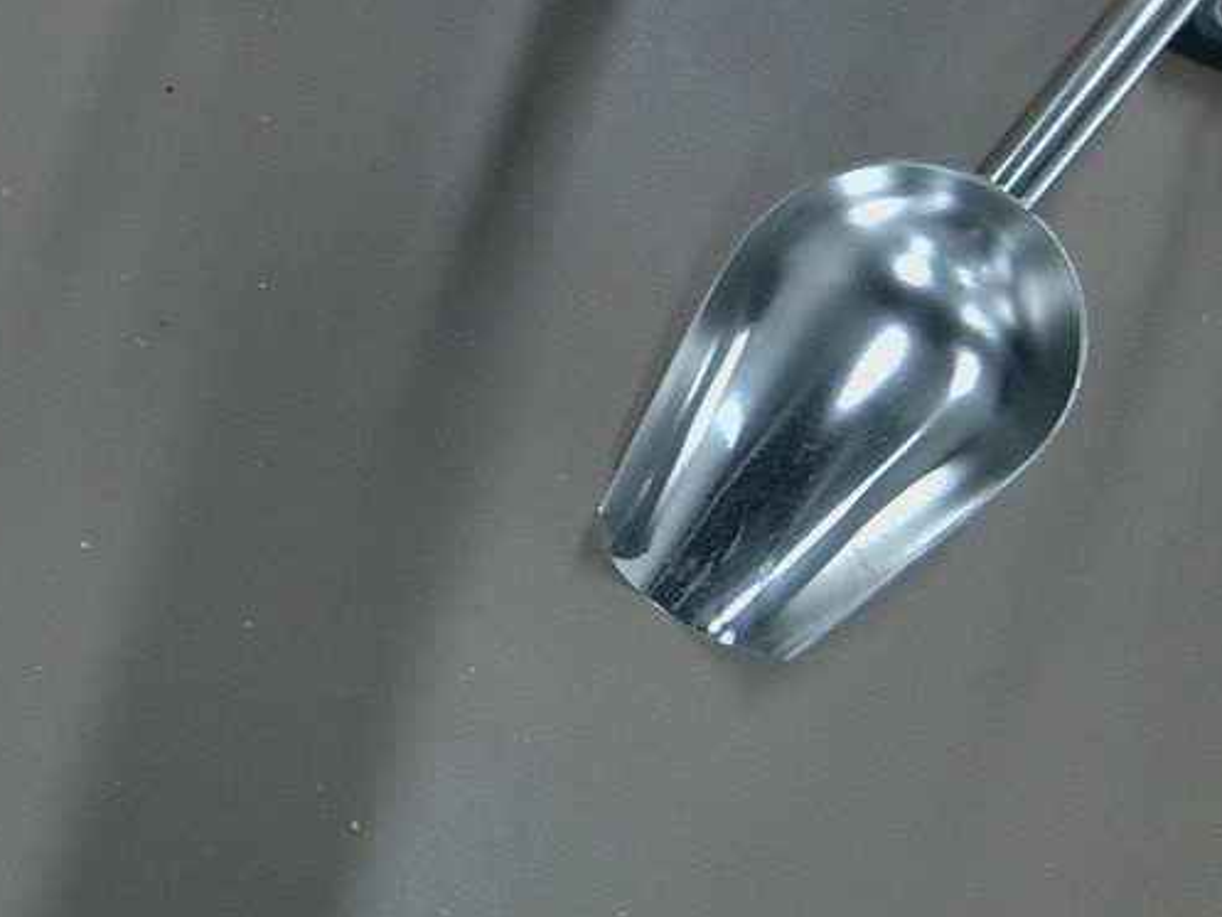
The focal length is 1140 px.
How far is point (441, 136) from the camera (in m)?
0.344
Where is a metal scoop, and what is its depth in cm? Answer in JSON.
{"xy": [847, 414], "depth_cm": 31.1}
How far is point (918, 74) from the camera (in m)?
0.340
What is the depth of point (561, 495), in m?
0.338
